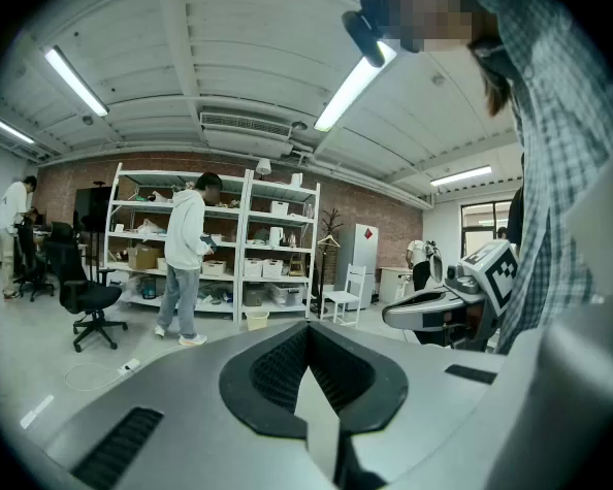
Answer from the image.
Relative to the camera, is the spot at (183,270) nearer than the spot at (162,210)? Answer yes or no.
yes
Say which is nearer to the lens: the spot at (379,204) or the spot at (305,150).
spot at (305,150)
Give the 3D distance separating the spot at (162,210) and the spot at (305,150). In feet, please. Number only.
8
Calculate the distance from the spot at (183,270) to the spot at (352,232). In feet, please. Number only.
8
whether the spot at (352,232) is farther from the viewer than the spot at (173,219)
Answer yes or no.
yes
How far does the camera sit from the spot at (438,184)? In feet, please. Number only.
8
